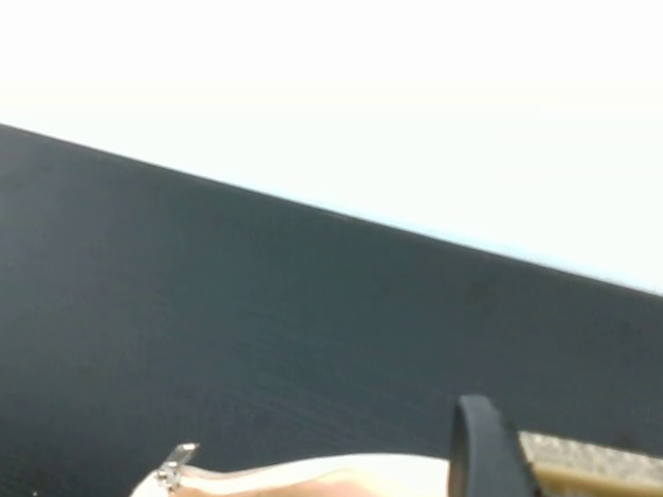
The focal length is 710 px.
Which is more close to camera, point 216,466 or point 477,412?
point 477,412
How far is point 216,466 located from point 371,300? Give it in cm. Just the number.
12.0
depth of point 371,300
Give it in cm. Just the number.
38.8
